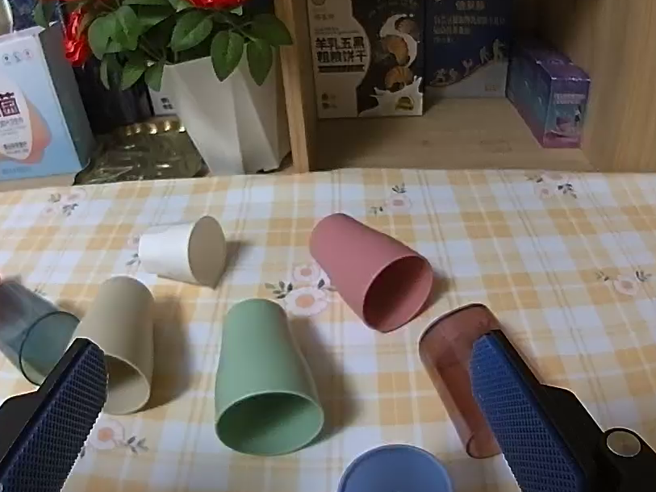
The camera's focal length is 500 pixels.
The green cup at (258, 327) is approximately 0.063 m in width.
For the blue-and-white box at (2, 98) versus the green cup at (258, 327), the deeper object is the blue-and-white box.
From the viewpoint of this photo, the brown translucent cup at (446, 342) is 0.322 m away.
From the viewpoint of this photo, the beige cup at (119, 320) is 0.365 m away.
